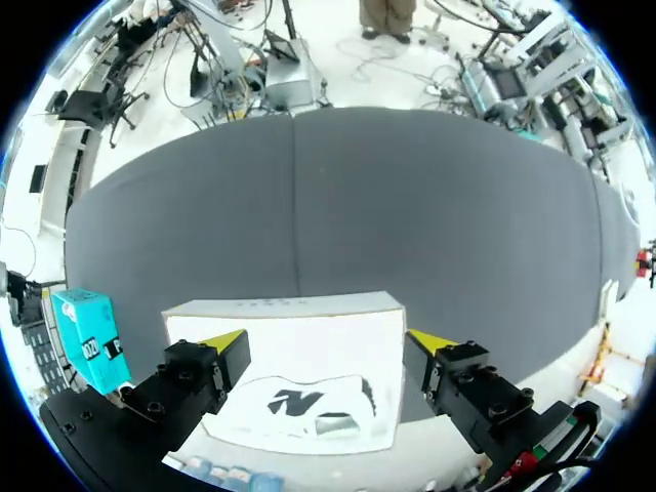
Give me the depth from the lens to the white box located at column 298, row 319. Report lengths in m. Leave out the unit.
0.267
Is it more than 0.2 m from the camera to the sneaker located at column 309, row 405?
Yep.
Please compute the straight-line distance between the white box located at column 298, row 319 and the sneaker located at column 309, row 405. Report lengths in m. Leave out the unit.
0.169
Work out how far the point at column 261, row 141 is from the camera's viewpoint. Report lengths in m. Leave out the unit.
0.368
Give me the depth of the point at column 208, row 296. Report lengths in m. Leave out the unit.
0.372
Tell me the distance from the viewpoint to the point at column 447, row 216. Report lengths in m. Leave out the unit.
0.354
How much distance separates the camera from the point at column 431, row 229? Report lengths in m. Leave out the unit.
0.355
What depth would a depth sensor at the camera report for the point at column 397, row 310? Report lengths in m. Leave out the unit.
0.261
